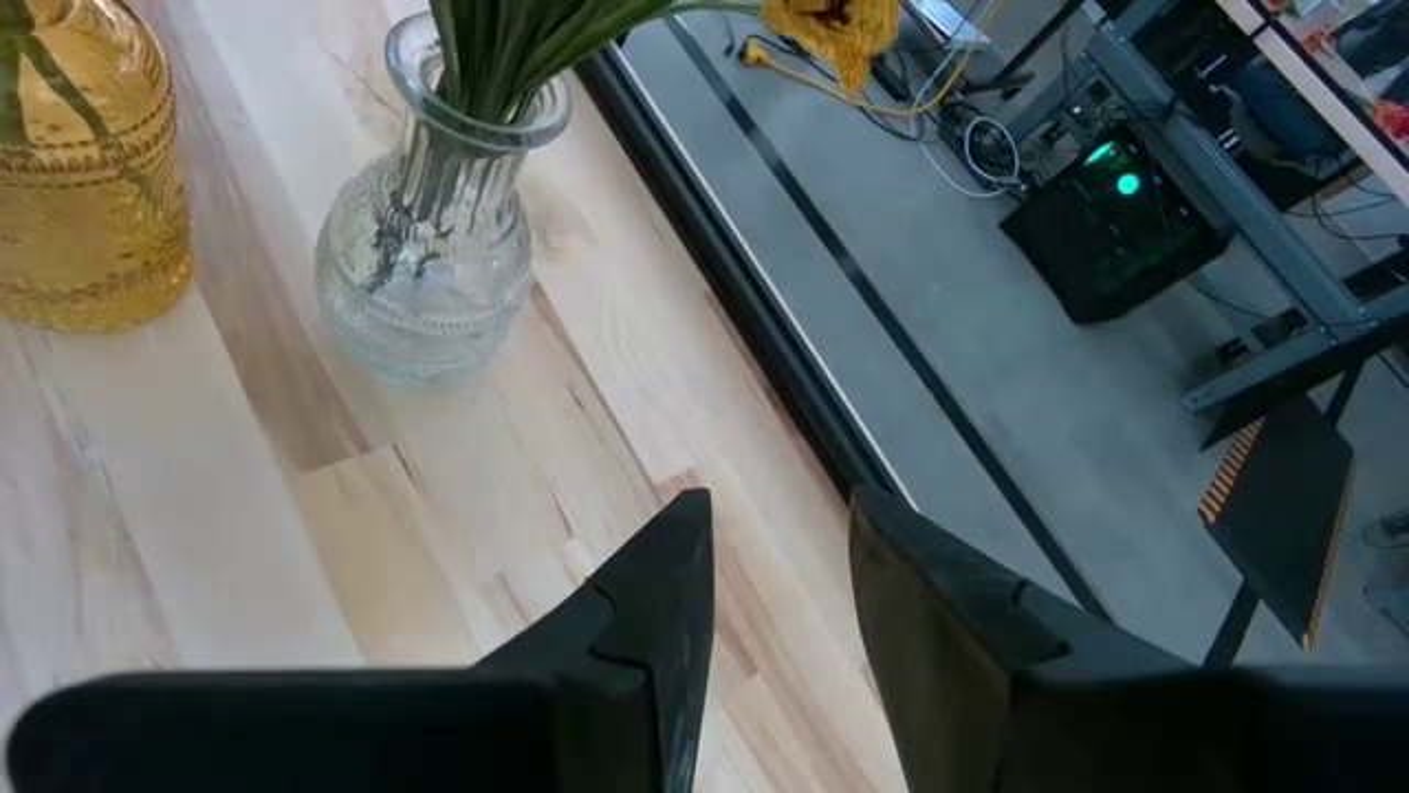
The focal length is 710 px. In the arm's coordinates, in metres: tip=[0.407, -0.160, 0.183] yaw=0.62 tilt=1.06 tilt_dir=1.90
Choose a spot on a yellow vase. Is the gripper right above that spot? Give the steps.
Yellow vase: pixel (95, 219)
Where the gripper would land: (494, 736)
Error right in the image: about -0.151 m
Error up in the image: about 0.108 m
Image right, in the arm's axes = (cos(yaw), sin(yaw)) = (cos(0.62), sin(0.62)) = (0.814, 0.581)
Image up, in the arm's axes = (-sin(yaw), cos(yaw)) = (-0.581, 0.814)
Move = error right * image right + error up * image up = -0.151 * (0.814, 0.581) + 0.108 * (-0.581, 0.814) = (-0.186, 0.000) m
New position = tip + move = (0.407, -0.160) + (-0.186, 0.000) = (0.221, -0.160) m
Distance to move = sqrt((-0.186)^2 + 0.000^2) = 0.186 m
Lined up (within 0.02 m)? 0.186 >= 0.02, so no
